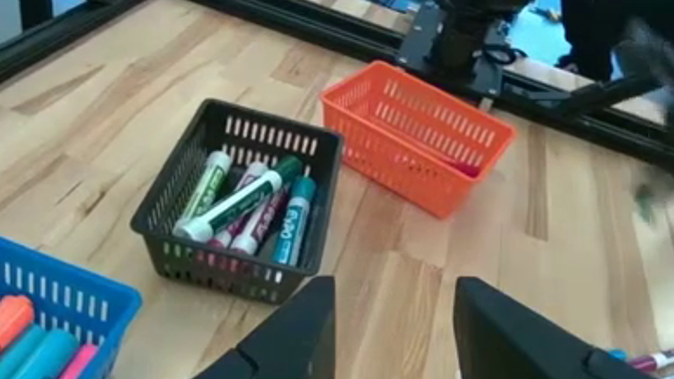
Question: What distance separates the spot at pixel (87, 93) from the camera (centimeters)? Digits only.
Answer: 50

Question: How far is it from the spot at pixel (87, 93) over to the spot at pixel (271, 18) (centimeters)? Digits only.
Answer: 26

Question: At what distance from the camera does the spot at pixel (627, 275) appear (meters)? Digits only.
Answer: 0.48

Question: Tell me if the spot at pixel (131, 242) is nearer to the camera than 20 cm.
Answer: No.

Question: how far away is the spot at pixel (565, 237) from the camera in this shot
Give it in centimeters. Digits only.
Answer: 50

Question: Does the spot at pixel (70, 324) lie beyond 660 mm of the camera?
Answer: No.

